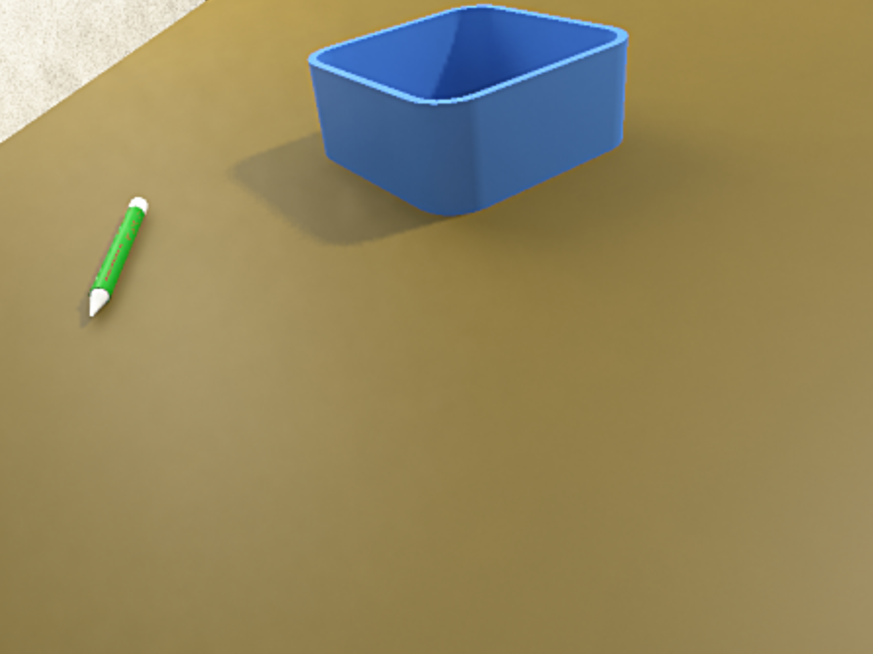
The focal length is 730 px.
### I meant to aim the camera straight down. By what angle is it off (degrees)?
53 degrees.

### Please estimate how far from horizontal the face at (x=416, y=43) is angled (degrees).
90 degrees.

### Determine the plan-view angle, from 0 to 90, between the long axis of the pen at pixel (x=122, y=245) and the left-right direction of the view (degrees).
82 degrees.

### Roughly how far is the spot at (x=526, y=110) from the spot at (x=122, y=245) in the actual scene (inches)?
9.7 inches.

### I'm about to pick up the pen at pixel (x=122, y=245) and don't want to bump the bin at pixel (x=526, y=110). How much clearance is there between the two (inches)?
5.0 inches.

